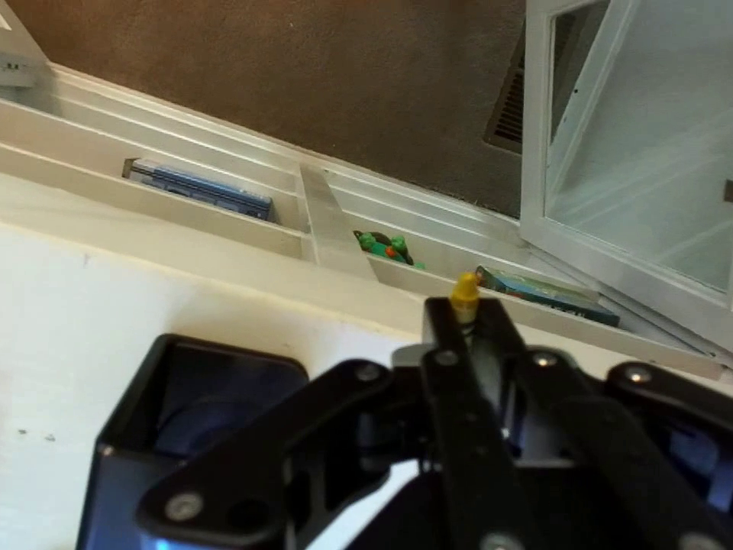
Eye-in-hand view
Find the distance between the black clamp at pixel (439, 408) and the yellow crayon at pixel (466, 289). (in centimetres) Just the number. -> 7.1
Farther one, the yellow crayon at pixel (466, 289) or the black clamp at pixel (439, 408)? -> yellow crayon
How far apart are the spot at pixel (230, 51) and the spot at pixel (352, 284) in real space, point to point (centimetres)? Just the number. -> 104.8
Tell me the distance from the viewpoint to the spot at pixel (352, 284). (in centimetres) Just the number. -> 24.2
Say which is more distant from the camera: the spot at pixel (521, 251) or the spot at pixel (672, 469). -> spot at pixel (521, 251)
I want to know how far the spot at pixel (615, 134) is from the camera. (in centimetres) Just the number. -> 111.5
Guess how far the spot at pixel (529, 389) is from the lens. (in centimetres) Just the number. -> 11.7
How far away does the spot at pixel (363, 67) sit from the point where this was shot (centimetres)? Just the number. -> 118.4
